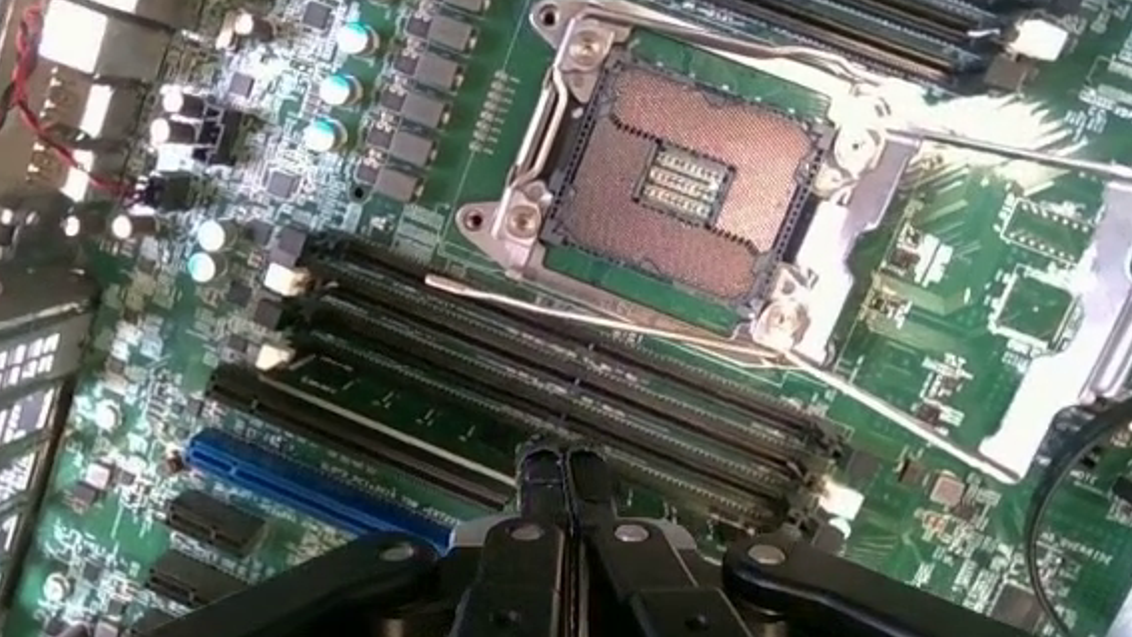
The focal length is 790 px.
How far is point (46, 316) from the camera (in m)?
0.208
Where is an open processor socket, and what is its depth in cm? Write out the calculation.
Location: (685, 168)
Opposite edges: (566, 142), (794, 227)
Apparent span = sqrt((794 - 566)**2 + (227 - 142)**2) = 243 px
Real span ~ 6.1 cm
Depth = focal length * real span / apparent span = 790 * 6.1 / 243 = 19.8 cm
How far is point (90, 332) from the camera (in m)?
0.229
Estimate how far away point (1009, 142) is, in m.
0.189
